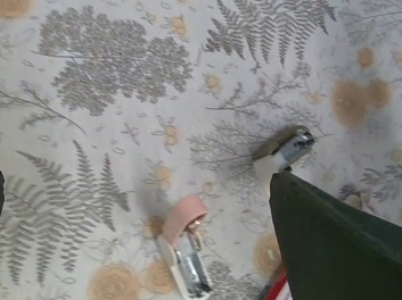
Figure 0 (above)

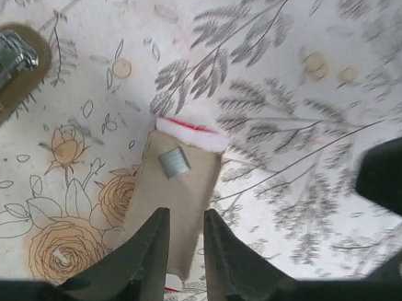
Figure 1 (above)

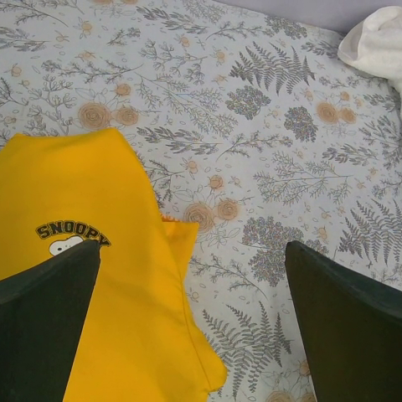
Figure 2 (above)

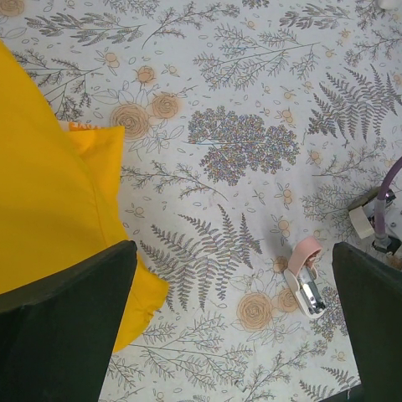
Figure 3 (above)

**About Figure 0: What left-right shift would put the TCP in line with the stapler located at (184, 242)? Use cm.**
3.5 to the right

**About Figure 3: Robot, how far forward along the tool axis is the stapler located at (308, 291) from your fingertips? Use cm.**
6.9

